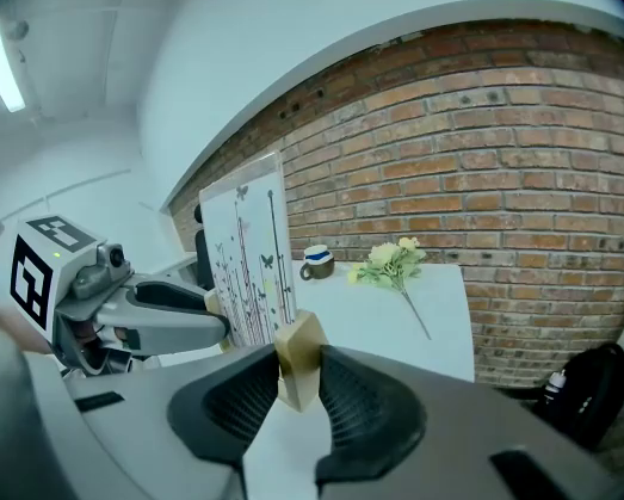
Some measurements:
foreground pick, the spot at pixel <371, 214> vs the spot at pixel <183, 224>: The spot at pixel <371, 214>
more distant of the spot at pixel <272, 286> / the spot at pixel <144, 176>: The spot at pixel <144, 176>
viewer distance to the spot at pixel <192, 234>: 71.3 inches
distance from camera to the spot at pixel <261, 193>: 3.7 inches
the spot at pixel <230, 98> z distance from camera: 24.7 inches
